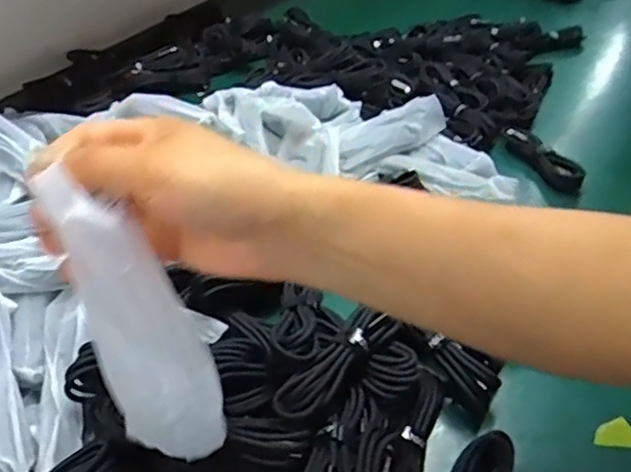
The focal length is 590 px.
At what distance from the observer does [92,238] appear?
25.2cm

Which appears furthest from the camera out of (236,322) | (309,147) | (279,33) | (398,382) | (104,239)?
(279,33)

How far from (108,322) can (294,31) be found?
656mm

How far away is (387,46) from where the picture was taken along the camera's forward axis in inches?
31.69

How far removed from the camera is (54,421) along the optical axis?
35.9 cm

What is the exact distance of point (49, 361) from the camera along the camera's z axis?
378 mm

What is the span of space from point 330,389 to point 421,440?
70 millimetres

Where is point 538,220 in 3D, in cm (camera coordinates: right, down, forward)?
(10.6, -0.7, 28.1)

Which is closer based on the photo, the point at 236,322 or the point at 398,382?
the point at 398,382

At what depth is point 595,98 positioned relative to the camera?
3.677 ft

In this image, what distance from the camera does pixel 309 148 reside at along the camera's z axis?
1.861 feet

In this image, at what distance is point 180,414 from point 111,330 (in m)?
0.051

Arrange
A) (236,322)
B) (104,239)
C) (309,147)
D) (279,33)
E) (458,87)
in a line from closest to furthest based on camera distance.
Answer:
(104,239), (236,322), (309,147), (458,87), (279,33)

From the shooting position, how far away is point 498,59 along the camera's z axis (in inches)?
28.80

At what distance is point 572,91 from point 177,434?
1.142 metres

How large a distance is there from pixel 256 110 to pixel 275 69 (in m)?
0.200

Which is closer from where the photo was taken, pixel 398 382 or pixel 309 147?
pixel 398 382

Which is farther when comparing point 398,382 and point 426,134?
point 426,134

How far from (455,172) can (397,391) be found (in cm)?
26.8

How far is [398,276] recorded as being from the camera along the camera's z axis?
0.270 meters

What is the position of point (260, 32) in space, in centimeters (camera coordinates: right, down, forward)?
(-7.9, -29.4, 85.4)

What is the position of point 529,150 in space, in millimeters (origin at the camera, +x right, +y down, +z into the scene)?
(225, -90, 622)

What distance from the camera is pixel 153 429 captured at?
0.280 m
